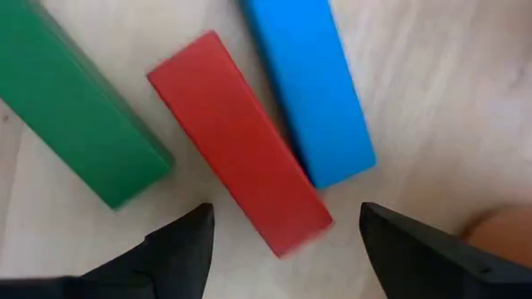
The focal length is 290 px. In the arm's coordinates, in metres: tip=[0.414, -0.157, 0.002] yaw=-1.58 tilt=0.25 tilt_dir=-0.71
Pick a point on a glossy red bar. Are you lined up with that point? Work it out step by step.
Glossy red bar: pixel (238, 142)
Where the gripper would land: (286, 213)
Gap right in the image: about -0.018 m
Gap up in the image: about 0.028 m
Image right, in the arm's axes = (cos(yaw), sin(yaw)) = (cos(-1.58), sin(-1.58)) = (-0.009, -1.000)
Image up, in the arm's axes = (-sin(yaw), cos(yaw)) = (1.000, -0.009)
Move = gap right * image right + gap up * image up = -0.018 * (-0.009, -1.000) + 0.028 * (1.000, -0.009) = (0.028, 0.018) m
New position = tip + move = (0.414, -0.157) + (0.028, 0.018) = (0.442, -0.139) m
Distance to move = sqrt(0.028^2 + 0.018^2) = 0.033 m
Lined up (within 0.02 m)? 0.033 >= 0.02, so no
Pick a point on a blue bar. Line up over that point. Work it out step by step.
Blue bar: pixel (311, 86)
Where the gripper would land: (286, 213)
Gap right in the image: about 0.006 m
Gap up in the image: about 0.046 m
Image right, in the arm's axes = (cos(yaw), sin(yaw)) = (cos(-1.58), sin(-1.58)) = (-0.009, -1.000)
Image up, in the arm's axes = (-sin(yaw), cos(yaw)) = (1.000, -0.009)
Move = gap right * image right + gap up * image up = 0.006 * (-0.009, -1.000) + 0.046 * (1.000, -0.009) = (0.046, -0.006) m
New position = tip + move = (0.414, -0.157) + (0.046, -0.006) = (0.460, -0.163) m
Distance to move = sqrt(0.046^2 + (-0.006)^2) = 0.046 m
Already lined up (within 0.02 m)? 0.046 >= 0.02, so no
